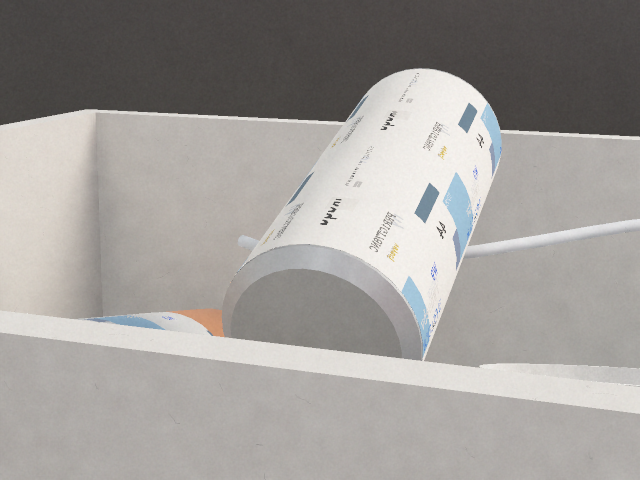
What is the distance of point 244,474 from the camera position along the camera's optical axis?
0.548ft

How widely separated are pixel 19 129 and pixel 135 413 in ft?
0.952

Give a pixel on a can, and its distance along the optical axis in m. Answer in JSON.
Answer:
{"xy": [374, 225], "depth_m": 0.276}

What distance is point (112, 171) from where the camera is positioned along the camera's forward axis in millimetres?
495

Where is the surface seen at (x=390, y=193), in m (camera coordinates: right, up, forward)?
(0.019, 0.012, 0.291)

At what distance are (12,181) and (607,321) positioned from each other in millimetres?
244

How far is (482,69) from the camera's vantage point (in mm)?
1034

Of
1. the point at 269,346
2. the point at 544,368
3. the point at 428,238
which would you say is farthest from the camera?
the point at 544,368

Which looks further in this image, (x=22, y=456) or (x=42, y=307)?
(x=42, y=307)

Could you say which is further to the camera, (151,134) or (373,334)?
(151,134)

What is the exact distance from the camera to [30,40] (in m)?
0.905

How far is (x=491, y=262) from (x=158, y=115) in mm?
160

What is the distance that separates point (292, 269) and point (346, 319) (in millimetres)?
18

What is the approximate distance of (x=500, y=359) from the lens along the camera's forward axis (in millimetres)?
453

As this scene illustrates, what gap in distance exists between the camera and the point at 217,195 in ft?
1.576

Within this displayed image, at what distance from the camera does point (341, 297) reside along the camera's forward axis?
0.263 meters

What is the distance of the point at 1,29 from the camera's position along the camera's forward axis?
2.941 feet

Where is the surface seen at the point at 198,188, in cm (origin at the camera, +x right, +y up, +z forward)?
(-5.4, 2.3, 48.3)
